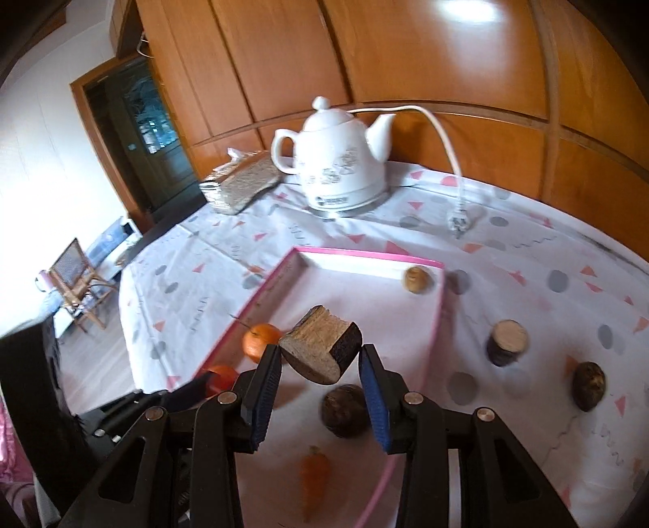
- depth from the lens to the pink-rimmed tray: 27.3 cm
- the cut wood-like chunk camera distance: 11.0 cm
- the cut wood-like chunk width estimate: 3.3 cm
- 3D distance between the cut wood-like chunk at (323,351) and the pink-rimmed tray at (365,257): 18.0 cm
